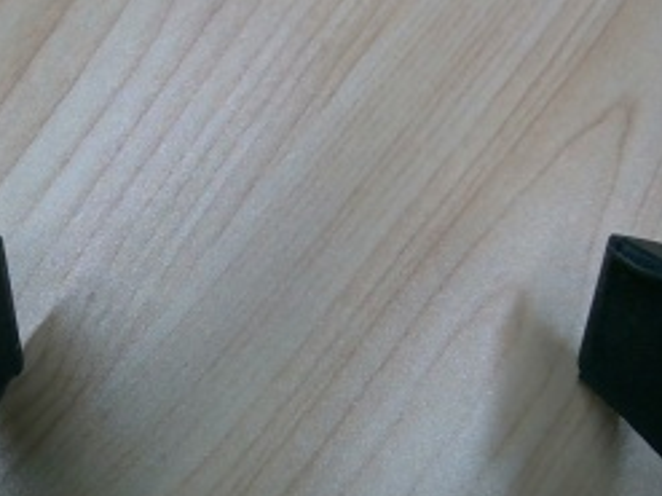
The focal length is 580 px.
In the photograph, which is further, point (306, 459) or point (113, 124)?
point (113, 124)

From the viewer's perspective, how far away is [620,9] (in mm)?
138

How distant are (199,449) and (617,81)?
0.11 m

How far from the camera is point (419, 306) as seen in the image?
0.335 ft

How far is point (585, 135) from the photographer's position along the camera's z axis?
12.2 centimetres

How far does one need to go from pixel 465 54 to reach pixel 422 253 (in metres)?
0.05

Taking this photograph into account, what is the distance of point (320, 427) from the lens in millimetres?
91

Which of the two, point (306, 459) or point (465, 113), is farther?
point (465, 113)

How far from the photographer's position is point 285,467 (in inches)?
3.47

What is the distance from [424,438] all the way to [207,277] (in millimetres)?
44

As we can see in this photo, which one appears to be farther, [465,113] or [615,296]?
[465,113]

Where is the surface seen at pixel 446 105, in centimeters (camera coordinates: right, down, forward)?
(2.3, -2.8, 12.1)

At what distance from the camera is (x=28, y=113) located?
4.31 inches

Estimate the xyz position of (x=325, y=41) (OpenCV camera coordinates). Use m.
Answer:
(-0.002, -0.043, 0.125)

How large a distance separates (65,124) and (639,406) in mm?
107

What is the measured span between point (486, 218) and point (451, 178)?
10mm

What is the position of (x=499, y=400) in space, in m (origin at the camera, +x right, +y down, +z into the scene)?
(0.027, 0.025, 0.097)

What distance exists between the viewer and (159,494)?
8.4 cm

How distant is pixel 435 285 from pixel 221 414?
0.141ft

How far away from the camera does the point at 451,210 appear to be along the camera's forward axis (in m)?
0.11

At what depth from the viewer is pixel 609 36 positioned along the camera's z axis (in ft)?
0.44
